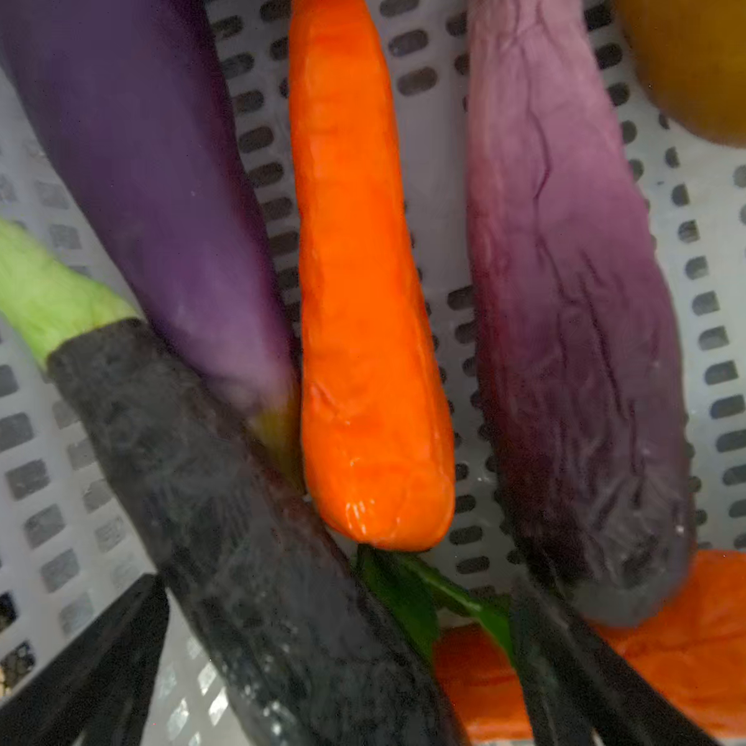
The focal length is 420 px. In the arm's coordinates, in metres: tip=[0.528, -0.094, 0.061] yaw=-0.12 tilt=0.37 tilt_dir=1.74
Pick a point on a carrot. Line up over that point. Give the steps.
Carrot: pixel (366, 324)
Where the gripper would land: (332, 598)
Offset right in the picture ~ 0.007 m
Offset up in the picture ~ 0.057 m
Picture right, in the arm's axes = (cos(yaw), sin(yaw)) = (cos(-0.12), sin(-0.12)) = (0.993, -0.120)
Picture up, in the arm's axes = (-sin(yaw), cos(yaw)) = (0.120, 0.993)
Move = offset right * picture right + offset up * picture up = 0.007 * (0.993, -0.120) + 0.057 * (0.120, 0.993) = (0.014, 0.056) m
Target = tip + move = (0.528, -0.094) + (0.014, 0.056) = (0.542, -0.038) m
Distance to move = sqrt(0.014**2 + 0.056**2) = 0.058 m
Lined up before the move (within 0.02 m)? 0.058 >= 0.02, so no
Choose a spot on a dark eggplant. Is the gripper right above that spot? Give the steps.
Dark eggplant: pixel (250, 549)
Where the gripper would land: (332, 598)
Offset right in the picture ~ -0.014 m
Offset up in the picture ~ 0.017 m
Picture right, in the arm's axes = (cos(yaw), sin(yaw)) = (cos(-0.12), sin(-0.12)) = (0.993, -0.120)
Picture up, in the arm's axes = (-sin(yaw), cos(yaw)) = (0.120, 0.993)
Move = offset right * picture right + offset up * picture up = -0.014 * (0.993, -0.120) + 0.017 * (0.120, 0.993) = (-0.012, 0.019) m
Target = tip + move = (0.528, -0.094) + (-0.012, 0.019) = (0.516, -0.075) m
Distance to move = sqrt((-0.012)**2 + 0.019**2) = 0.022 m
Lined up (within 0.02 m)? 0.022 >= 0.02, so no
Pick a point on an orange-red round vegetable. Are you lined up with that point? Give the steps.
Orange-red round vegetable: pixel (741, 639)
Where the gripper would land: (332, 598)
Offset right in the picture ~ 0.092 m
Offset up in the picture ~ -0.009 m
Picture right, in the arm's axes = (cos(yaw), sin(yaw)) = (cos(-0.12), sin(-0.12)) = (0.993, -0.120)
Picture up, in the arm's axes = (-sin(yaw), cos(yaw)) = (0.120, 0.993)
Move = offset right * picture right + offset up * picture up = 0.092 * (0.993, -0.120) + (-0.009) * (0.120, 0.993) = (0.090, -0.020) m
Target = tip + move = (0.528, -0.094) + (0.090, -0.020) = (0.618, -0.114) m
Distance to move = sqrt(0.090**2 + (-0.020)**2) = 0.092 m
Lined up (within 0.02 m)? 0.092 >= 0.02, so no
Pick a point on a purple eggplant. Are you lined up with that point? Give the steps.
Purple eggplant: pixel (573, 324)
Where the gripper would land: (332, 598)
Offset right in the picture ~ 0.049 m
Offset up in the picture ~ 0.057 m
Picture right, in the arm's axes = (cos(yaw), sin(yaw)) = (cos(-0.12), sin(-0.12)) = (0.993, -0.120)
Picture up, in the arm's axes = (-sin(yaw), cos(yaw)) = (0.120, 0.993)
Move = offset right * picture right + offset up * picture up = 0.049 * (0.993, -0.120) + 0.057 * (0.120, 0.993) = (0.055, 0.051) m
Target = tip + move = (0.528, -0.094) + (0.055, 0.051) = (0.583, -0.043) m
Distance to move = sqrt(0.055**2 + 0.051**2) = 0.075 m
Lined up (within 0.02 m)? 0.075 >= 0.02, so no
